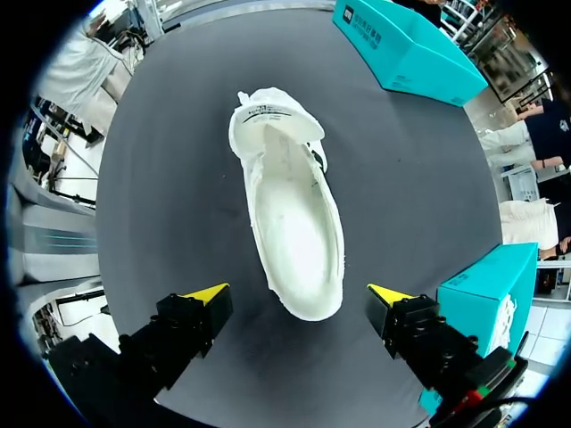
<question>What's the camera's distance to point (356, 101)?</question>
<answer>Looks like 28.0 centimetres.</answer>
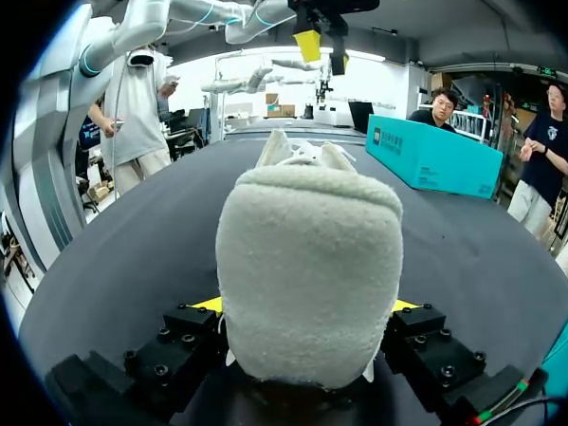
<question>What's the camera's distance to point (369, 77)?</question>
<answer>Looks like 347.5 centimetres.</answer>
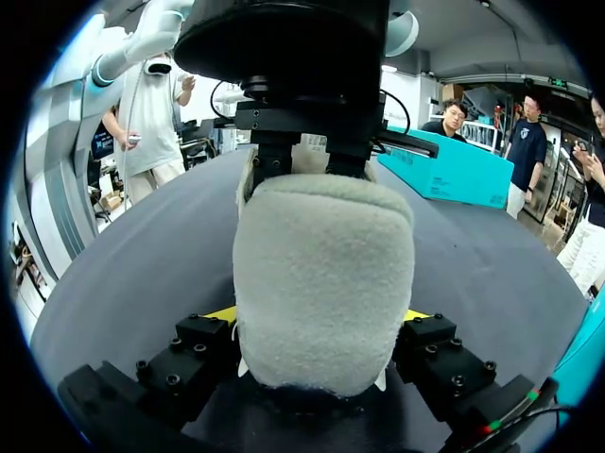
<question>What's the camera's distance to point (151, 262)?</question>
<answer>Looks like 17.2 centimetres.</answer>
